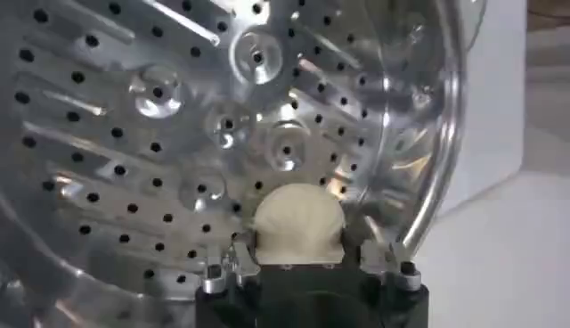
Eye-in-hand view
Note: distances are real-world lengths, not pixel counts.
The direct distance between the spot at <449, 202> and the spot at <483, 100> works out to 19.2 cm.
Depth-wise, of the spot at <483, 100> and the spot at <158, 283>, the nearer is the spot at <158, 283>.
The camera sees the spot at <199, 209> at a depth of 21.8 cm.
Measured from the camera, the spot at <291, 31> is 21.1 cm away.
The distance of the spot at <158, 283> from the spot at <533, 92> is about 115.4 cm.
The image puts the spot at <533, 92> at a depth of 90.2 cm.
From the camera's viewpoint, the closer of the spot at <370, 209> and the spot at <449, 202> is the spot at <370, 209>.
